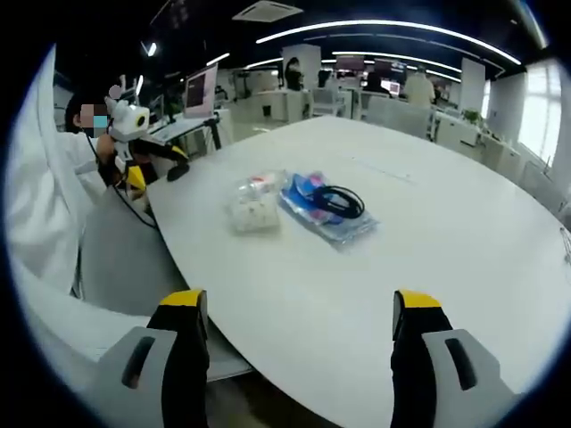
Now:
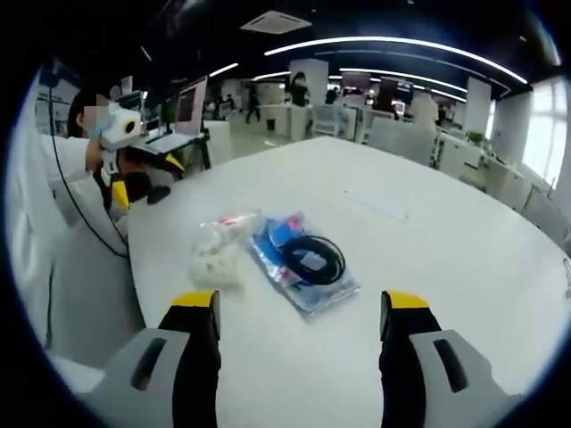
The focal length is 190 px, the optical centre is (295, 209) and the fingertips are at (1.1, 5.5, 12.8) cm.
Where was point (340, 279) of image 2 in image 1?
[362, 216]
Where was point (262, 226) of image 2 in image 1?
[290, 181]
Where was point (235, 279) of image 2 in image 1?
[274, 221]
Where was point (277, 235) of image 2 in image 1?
[304, 187]
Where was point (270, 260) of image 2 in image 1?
[300, 207]
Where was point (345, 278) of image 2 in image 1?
[366, 217]
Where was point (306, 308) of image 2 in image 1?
[338, 238]
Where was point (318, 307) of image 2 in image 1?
[348, 236]
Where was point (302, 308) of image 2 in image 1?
[334, 239]
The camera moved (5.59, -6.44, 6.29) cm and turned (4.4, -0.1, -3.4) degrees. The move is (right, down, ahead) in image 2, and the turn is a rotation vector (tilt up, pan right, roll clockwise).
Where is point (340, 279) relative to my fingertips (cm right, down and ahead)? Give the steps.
In image 1: (362, 216)
Lens distortion: too large to triangulate
Depth ≈ 29.7 cm
Right of the camera ≈ 7.7 cm
Down from the camera ≈ 11.8 cm
From the fingertips = (right, down, depth) − fingertips = (7.7, 11.8, 29.7) − (1.1, 5.5, 12.8) = (6.6, 6.3, 16.9) cm
Between the fingers? no
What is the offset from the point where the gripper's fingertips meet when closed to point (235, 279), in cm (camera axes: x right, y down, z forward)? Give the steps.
In image 1: (274, 221)
Lens distortion: too large to triangulate
Depth ≈ 27.0 cm
Right of the camera ≈ -9.2 cm
Down from the camera ≈ 11.0 cm
From the fingertips = (right, down, depth) − fingertips = (-9.2, 11.0, 27.0) − (1.1, 5.5, 12.8) = (-10.3, 5.5, 14.2) cm
Between the fingers? no
